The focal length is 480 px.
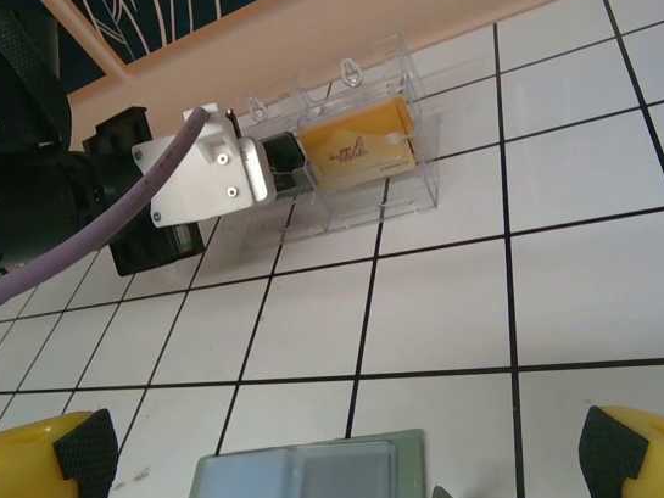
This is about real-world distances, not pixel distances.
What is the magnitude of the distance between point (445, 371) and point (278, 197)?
231 millimetres

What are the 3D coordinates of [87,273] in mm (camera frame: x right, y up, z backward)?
(-301, -30, -590)

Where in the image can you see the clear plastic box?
[355,144]

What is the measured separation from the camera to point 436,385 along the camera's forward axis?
0.285 m

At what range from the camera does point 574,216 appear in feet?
1.029

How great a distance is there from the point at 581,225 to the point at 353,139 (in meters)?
0.181

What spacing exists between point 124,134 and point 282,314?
174 millimetres

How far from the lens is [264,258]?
44.1cm

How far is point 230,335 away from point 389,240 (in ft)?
0.498

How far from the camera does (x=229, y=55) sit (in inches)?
25.21

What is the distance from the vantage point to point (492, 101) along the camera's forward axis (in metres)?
0.427

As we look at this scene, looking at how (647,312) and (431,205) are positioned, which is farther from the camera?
(431,205)

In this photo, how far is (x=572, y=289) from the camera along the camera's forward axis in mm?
283

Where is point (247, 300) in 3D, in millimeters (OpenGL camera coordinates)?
(-73, -44, -416)

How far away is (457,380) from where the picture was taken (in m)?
0.281

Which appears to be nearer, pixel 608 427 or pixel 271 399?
pixel 608 427

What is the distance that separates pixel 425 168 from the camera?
38.1 cm

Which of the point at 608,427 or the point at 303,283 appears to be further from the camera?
the point at 303,283
